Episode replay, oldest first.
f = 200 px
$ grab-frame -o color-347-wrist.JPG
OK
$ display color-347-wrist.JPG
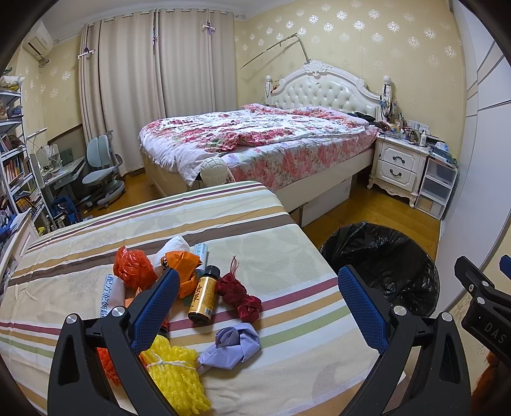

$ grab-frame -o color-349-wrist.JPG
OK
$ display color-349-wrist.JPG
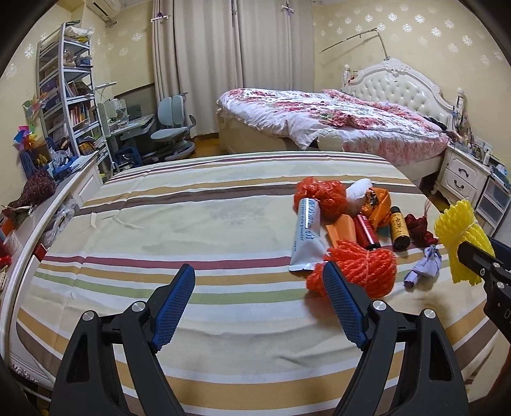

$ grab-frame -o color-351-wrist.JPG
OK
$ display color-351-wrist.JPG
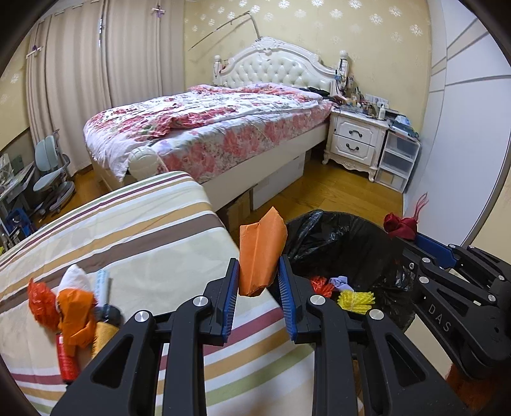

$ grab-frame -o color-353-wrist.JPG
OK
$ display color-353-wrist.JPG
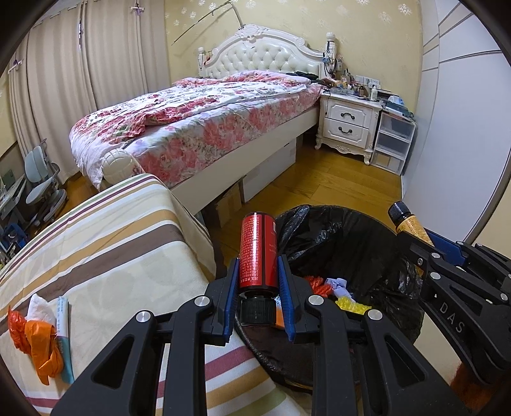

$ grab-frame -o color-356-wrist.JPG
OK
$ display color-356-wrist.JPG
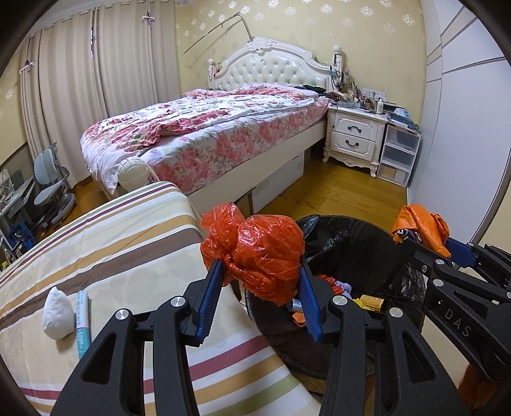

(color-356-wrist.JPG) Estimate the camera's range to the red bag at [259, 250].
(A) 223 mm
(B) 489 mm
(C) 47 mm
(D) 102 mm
(D) 102 mm
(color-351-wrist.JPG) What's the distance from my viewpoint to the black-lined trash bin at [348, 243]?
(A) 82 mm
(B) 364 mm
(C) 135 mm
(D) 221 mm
(B) 364 mm
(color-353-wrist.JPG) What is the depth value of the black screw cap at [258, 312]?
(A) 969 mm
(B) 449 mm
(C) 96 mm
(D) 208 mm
(C) 96 mm
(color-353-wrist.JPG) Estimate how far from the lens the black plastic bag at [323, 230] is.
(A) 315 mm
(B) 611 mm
(A) 315 mm
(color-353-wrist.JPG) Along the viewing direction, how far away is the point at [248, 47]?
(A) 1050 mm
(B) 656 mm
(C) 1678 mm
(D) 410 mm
(C) 1678 mm
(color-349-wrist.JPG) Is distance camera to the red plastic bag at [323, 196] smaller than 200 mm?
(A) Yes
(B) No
(B) No
